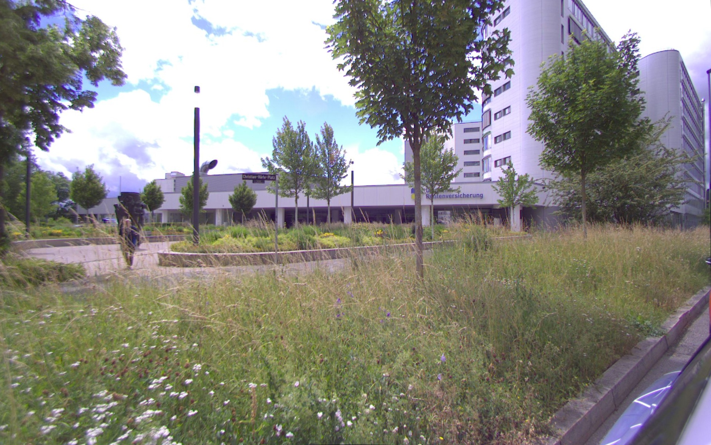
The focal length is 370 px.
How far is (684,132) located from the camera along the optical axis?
64.9 meters

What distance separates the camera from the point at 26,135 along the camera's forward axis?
9203 millimetres

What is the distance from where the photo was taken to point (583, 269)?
666 cm

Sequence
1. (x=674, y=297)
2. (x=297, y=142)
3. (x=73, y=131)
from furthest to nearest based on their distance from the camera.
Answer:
(x=297, y=142), (x=73, y=131), (x=674, y=297)

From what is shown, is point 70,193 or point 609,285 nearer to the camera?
point 609,285

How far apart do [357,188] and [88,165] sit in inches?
1071

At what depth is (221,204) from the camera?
51.6 m

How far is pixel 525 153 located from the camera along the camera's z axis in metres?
46.3

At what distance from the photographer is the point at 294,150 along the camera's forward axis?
66.4 ft

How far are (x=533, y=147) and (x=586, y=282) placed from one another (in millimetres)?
44198

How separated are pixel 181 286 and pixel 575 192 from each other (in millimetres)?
18916

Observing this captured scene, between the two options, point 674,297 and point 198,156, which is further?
point 198,156

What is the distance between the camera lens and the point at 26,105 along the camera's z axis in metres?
10.6

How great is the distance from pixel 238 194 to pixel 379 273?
123 ft

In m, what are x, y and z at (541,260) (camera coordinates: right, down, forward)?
(3.74, 0.79, 7.21)

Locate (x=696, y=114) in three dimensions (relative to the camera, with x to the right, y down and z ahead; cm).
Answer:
(7229, -2092, 7690)

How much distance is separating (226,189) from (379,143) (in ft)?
159

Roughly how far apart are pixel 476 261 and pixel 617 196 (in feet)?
46.5

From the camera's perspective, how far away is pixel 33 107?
36.0 feet

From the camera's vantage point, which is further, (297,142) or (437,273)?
(297,142)

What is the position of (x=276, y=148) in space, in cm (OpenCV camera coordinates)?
(-433, -393, 2157)

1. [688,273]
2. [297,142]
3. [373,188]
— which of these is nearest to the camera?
[688,273]

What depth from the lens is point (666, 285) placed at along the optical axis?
6878 mm
